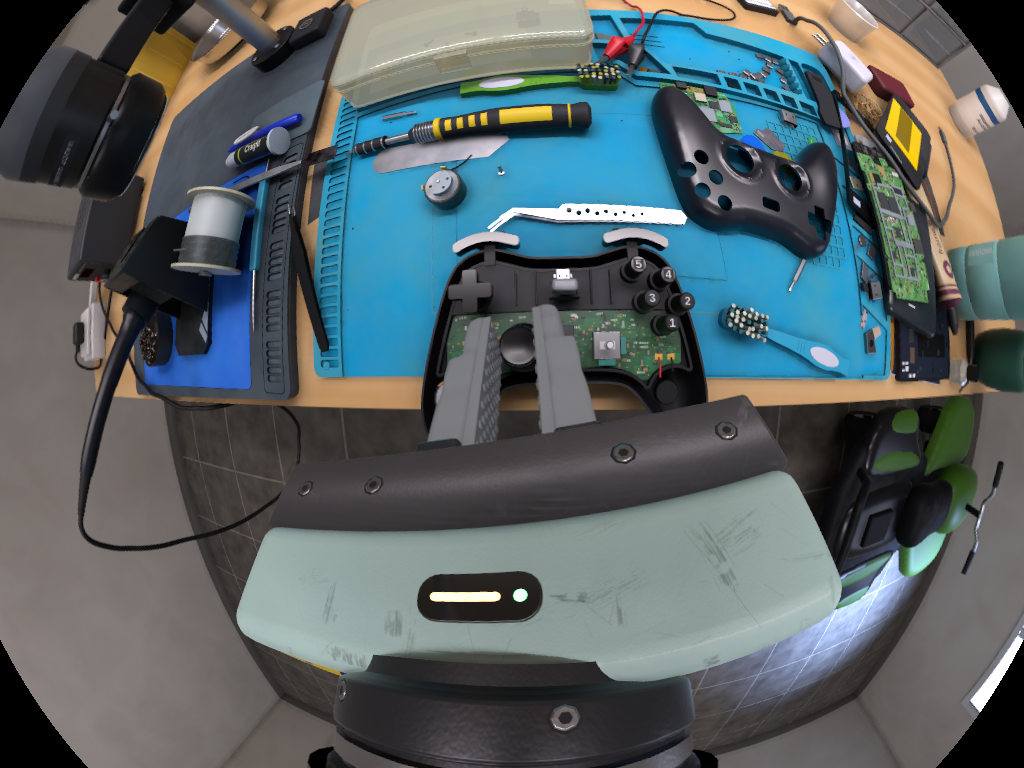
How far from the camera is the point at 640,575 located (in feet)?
0.132

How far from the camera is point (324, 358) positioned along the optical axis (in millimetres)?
216

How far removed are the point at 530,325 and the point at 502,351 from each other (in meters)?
0.023

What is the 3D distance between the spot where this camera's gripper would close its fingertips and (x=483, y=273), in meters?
0.043

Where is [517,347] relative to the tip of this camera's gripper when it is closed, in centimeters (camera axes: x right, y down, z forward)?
(0.0, 0.7, 0.0)

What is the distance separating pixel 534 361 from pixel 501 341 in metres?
0.021

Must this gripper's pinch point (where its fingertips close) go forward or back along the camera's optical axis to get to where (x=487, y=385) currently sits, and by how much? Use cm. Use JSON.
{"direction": "back", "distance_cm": 3.7}

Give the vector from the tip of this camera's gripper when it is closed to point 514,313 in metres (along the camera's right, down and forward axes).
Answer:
(-0.001, -0.013, 0.024)

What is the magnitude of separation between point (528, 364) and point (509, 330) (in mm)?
17

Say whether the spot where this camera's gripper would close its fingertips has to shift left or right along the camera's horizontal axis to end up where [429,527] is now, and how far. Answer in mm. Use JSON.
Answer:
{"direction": "left", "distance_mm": 16}

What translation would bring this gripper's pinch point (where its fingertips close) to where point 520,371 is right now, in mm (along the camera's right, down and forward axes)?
(2, 17, 18)

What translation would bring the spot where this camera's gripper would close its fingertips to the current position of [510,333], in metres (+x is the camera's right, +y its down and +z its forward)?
(-0.003, 0.001, -0.002)

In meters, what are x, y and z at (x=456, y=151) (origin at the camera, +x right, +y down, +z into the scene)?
(-0.036, -0.152, 0.188)

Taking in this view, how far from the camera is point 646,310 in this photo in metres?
0.159

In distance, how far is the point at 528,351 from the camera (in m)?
0.149

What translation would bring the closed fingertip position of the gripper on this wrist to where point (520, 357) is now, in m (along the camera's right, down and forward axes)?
(0.002, 0.012, -0.001)

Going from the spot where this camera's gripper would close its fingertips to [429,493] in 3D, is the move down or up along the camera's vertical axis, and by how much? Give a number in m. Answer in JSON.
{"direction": "down", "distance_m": 0.044}

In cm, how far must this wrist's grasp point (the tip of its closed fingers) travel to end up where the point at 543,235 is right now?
7.5

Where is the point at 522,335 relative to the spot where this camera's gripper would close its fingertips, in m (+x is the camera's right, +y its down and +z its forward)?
(0.003, 0.002, -0.002)

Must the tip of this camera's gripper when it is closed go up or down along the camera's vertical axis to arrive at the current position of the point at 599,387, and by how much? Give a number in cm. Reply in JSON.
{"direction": "down", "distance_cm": 2.6}
